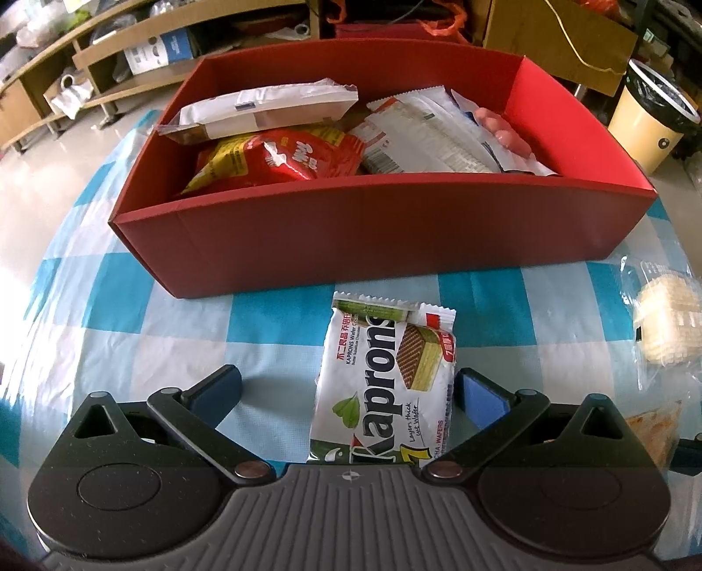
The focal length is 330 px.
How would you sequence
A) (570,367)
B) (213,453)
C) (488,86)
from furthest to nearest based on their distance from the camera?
(488,86) → (570,367) → (213,453)

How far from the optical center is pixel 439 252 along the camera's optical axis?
14.9 cm

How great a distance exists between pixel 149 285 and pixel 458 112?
9.26 inches

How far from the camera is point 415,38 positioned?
0.576 metres

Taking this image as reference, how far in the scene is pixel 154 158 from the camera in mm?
131

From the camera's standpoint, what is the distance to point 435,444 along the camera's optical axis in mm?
114

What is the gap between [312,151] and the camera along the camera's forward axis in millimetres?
139

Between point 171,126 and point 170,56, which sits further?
point 170,56

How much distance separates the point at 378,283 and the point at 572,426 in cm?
11.6

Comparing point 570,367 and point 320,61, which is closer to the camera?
point 570,367

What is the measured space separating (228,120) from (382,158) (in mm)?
98

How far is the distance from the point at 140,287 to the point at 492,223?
190 millimetres

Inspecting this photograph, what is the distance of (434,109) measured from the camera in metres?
0.208

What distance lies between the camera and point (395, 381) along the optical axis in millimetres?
128

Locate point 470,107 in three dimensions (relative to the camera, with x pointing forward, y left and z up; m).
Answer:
(0.207, -0.093, 0.142)

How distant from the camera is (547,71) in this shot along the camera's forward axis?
1.818 feet

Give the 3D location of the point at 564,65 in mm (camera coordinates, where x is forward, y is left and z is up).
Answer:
(519, -530, 564)

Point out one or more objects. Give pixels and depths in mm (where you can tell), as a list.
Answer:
- brown pastry packet (654, 433)
- red box (351, 229): 127 mm
